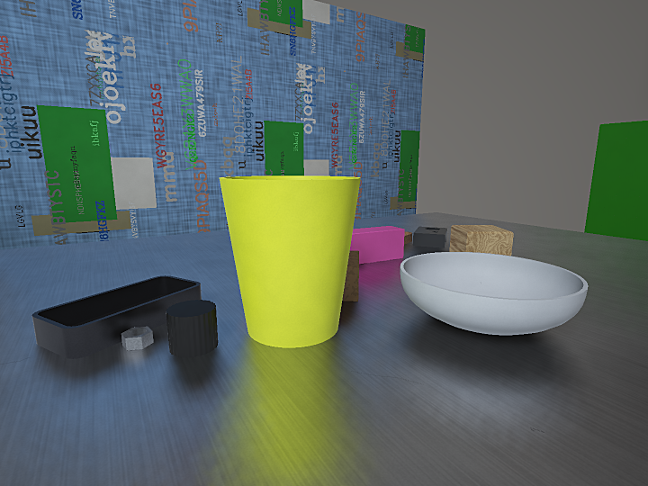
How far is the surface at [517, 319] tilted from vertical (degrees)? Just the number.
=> 19
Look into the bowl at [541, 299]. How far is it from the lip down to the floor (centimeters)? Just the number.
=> 3.6
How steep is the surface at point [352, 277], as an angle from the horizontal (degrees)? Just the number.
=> 90
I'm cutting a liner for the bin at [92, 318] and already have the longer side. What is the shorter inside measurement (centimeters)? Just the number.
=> 4.5
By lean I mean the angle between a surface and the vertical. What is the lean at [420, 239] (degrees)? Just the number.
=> 0
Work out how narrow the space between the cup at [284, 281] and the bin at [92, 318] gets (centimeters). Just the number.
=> 5.0
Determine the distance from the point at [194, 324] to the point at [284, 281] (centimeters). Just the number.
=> 5.9
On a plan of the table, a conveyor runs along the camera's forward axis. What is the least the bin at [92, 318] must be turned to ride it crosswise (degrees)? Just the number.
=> 61
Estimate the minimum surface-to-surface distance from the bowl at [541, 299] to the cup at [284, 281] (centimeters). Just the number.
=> 4.2
